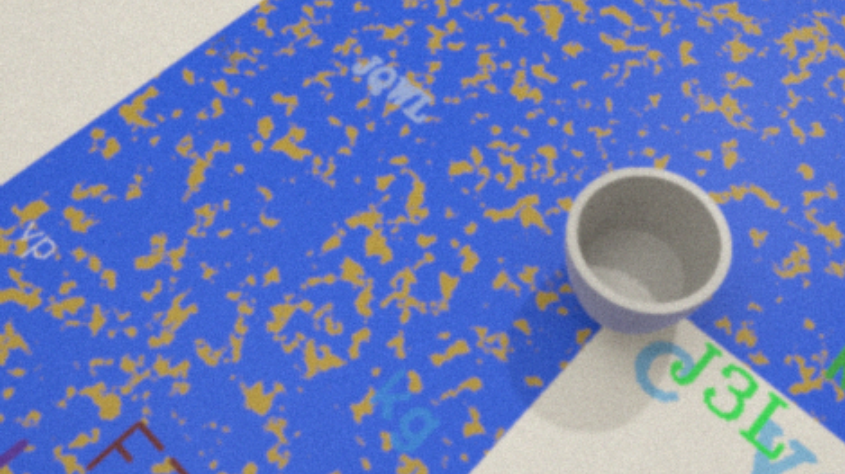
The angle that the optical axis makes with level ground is 63 deg.
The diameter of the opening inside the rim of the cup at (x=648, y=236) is 4 cm.
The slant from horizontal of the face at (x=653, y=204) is 80 deg.
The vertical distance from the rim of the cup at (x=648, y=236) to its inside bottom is 3 cm.
